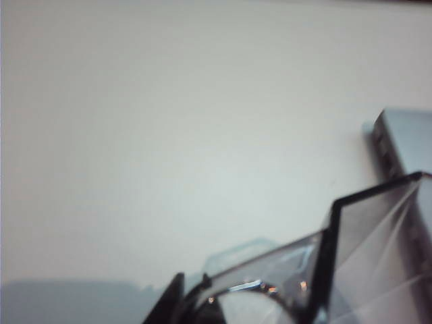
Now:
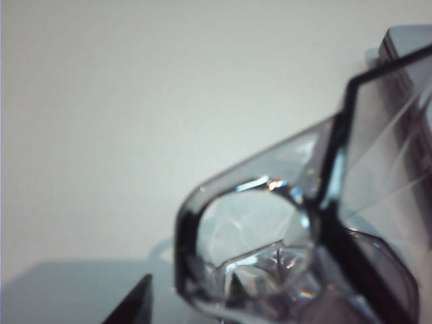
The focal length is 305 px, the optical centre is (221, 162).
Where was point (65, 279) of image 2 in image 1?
[70, 313]
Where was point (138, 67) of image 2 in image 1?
[157, 113]
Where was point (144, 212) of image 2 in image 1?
[151, 254]
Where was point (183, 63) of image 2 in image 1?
[198, 114]
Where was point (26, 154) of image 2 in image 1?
[45, 185]
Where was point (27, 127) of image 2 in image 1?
[48, 158]
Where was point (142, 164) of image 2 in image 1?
[152, 206]
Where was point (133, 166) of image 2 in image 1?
[145, 207]
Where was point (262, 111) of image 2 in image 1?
[267, 168]
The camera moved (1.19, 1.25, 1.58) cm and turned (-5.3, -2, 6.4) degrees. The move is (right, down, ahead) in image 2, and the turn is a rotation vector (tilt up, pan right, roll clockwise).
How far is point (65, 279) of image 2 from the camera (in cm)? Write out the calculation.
Same point in image 1: (70, 313)
Lens distortion: small
Without the rotation = (70, 313) rotated by (5.3, 2, -6.4) degrees = (104, 292)
Parallax in x = 104 - 65 = 39 px
Pixels from centre = 104 - 221 = -117 px
Depth = (focal length * move right - pixels from centre * move ahead) / parallax = (305 * 1.19 - (-117) * 1.58) / 39 = (362.95 - (-184.86)) / 39 = 547.81 / 39 = 14.0 cm
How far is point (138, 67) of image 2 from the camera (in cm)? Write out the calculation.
Same point in image 1: (157, 113)
Lens distortion: small
Without the rotation = (157, 113) rotated by (5.3, 2, -6.4) degrees = (160, 91)
Parallax in y = 91 - 67 = 24 px
Pixels from centre = 91 - 162 = -71 px
Depth = (focal length * move down - pixels from centre * move ahead) / parallax = (305 * 1.25 - (-71) * 1.58) / 24 = (381.25 - (-112.18)) / 24 = 493.43 / 24 = 20.6 cm
